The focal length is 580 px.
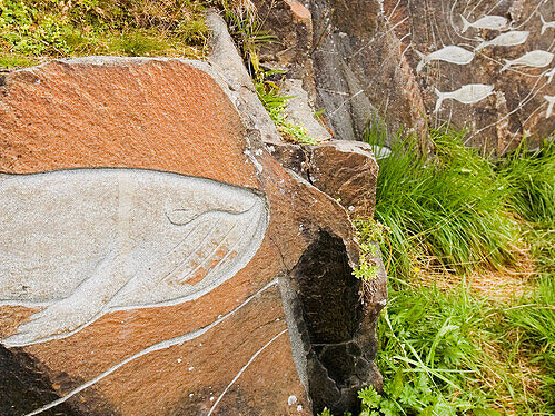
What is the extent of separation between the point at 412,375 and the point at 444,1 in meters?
2.51

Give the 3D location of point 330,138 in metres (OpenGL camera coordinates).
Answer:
(0.23, 0.30, -2.41)

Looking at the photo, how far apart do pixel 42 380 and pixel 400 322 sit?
1.62 meters

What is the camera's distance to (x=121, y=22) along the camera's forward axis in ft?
7.02

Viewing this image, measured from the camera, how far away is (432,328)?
271cm

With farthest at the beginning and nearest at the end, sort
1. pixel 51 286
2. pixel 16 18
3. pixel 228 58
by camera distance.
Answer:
1. pixel 228 58
2. pixel 16 18
3. pixel 51 286

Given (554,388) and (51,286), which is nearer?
(51,286)

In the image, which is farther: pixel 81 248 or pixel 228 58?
pixel 228 58

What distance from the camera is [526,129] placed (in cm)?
431

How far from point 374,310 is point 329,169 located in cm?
56

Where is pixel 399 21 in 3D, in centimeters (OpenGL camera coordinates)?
(79, 120, -360)

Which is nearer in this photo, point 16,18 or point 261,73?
point 16,18

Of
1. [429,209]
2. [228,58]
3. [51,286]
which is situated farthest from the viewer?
[429,209]

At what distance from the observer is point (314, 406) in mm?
2186

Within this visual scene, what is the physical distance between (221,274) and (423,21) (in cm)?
264

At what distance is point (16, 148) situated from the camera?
1.55m

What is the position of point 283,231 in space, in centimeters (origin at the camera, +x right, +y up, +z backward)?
(2, -8, -194)

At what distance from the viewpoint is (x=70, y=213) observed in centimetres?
161

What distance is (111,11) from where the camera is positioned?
2121 millimetres

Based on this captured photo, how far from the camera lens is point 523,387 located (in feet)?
8.57

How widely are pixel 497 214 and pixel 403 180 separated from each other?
2.28 ft

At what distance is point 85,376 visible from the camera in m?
1.62

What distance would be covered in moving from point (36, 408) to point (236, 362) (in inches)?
22.4
